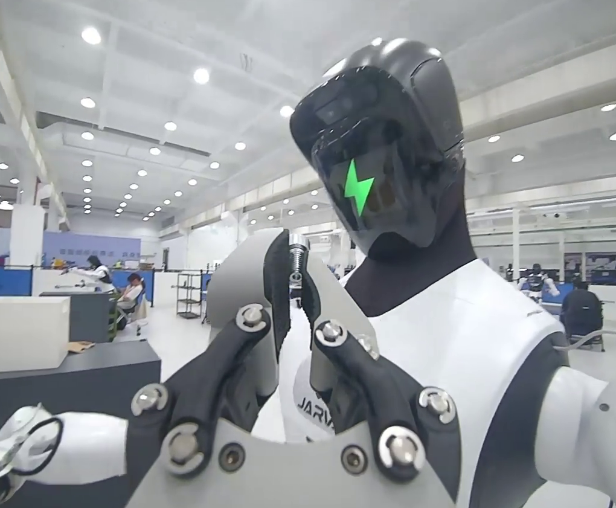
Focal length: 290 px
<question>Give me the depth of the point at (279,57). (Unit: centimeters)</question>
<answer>around 394.4 cm</answer>
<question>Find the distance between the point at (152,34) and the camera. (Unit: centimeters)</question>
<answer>around 360.5 cm</answer>
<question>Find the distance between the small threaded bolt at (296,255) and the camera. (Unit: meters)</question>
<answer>around 0.128 m</answer>
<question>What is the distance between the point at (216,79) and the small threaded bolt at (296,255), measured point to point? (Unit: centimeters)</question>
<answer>around 525.2 cm</answer>
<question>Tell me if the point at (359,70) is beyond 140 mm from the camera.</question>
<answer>yes</answer>
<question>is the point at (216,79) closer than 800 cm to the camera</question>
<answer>yes</answer>
